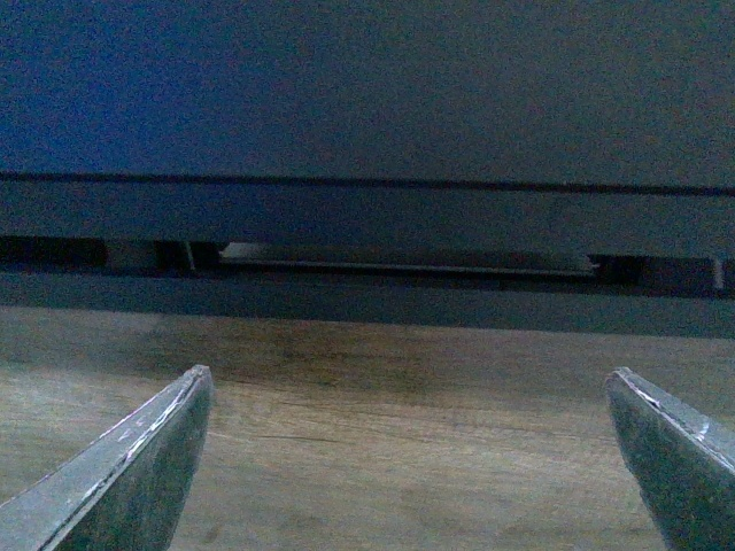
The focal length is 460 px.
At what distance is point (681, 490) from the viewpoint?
0.08 m

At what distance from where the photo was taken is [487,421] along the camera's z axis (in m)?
0.45

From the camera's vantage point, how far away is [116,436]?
7.4 cm

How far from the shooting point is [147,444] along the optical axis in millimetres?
74

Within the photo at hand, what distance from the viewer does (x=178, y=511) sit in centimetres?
8.7

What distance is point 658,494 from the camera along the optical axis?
8.4 cm

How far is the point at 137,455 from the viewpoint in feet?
0.24

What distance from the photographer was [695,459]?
7.5cm

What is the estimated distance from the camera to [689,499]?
0.08m
